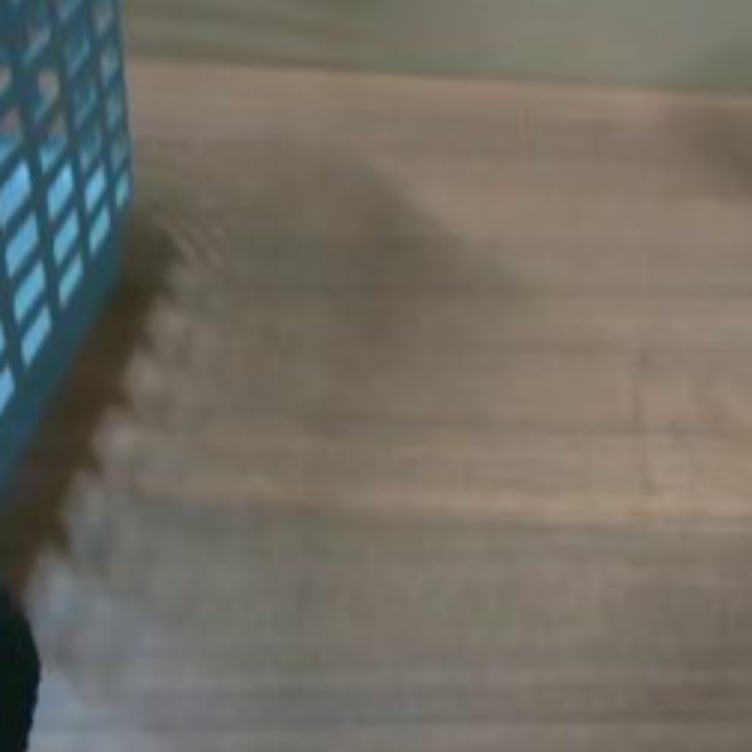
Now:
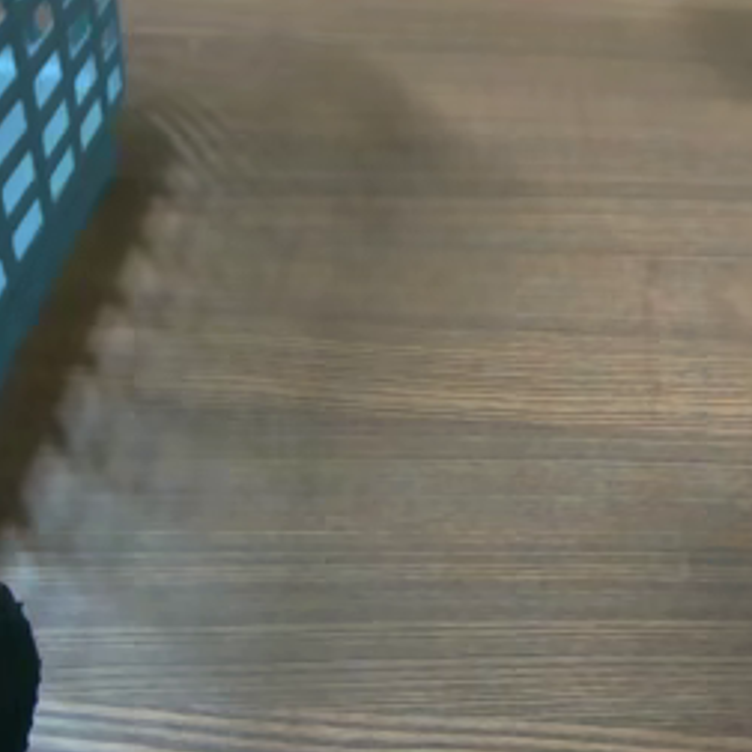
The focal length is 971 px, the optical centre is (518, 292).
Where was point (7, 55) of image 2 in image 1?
[23, 170]
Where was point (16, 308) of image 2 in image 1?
[22, 414]
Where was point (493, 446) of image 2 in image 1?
[488, 546]
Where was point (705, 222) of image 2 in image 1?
[694, 319]
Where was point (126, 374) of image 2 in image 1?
[129, 476]
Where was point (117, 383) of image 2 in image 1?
[120, 485]
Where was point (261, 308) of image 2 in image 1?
[260, 409]
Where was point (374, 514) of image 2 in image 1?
[370, 617]
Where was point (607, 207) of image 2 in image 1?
[598, 305]
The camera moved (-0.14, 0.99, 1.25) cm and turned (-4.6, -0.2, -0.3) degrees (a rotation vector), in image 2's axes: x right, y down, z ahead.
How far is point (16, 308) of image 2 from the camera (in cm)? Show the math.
Same point in image 1: (22, 414)
Lens distortion: small
Corrected for the turn = (22, 414) rotated by (4.6, 0.2, 0.3) degrees = (29, 333)
Disparity in y = 333 − 308 = 25 px
Pixels from centre = 333 − 292 = 41 px
Depth = (focal length × move down − pixels from centre × move ahead) / disparity = (971 × 0.99 − 41 × 1.25) / 25 = (961.29 − 51.25) / 25 = 910.04 / 25 = 36.4 cm
